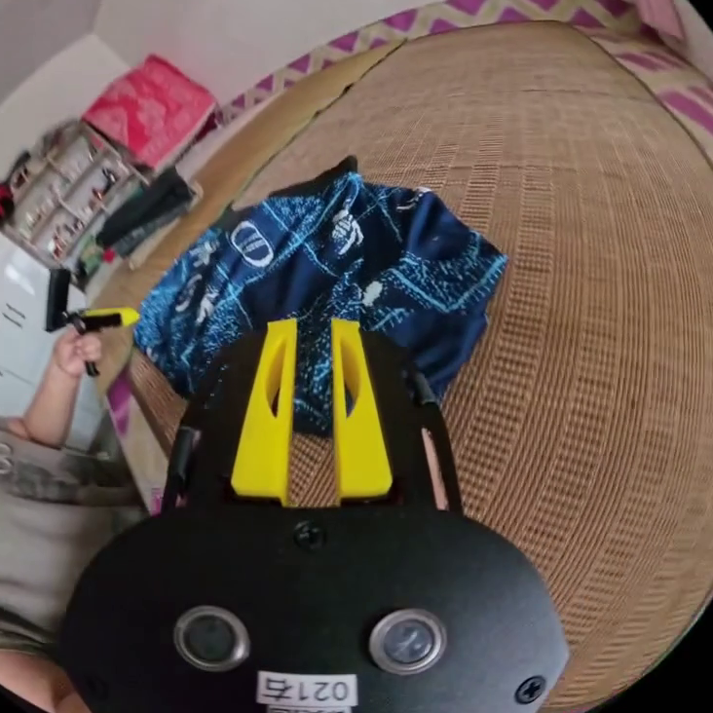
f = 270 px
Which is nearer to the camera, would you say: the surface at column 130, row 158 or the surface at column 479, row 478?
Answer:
the surface at column 479, row 478
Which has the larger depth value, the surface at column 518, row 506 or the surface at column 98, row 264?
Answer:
the surface at column 98, row 264
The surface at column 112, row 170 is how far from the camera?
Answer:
roughly 6.0 ft
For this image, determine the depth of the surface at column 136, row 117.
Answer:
roughly 5.1 ft
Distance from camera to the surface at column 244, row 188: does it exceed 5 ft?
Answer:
no
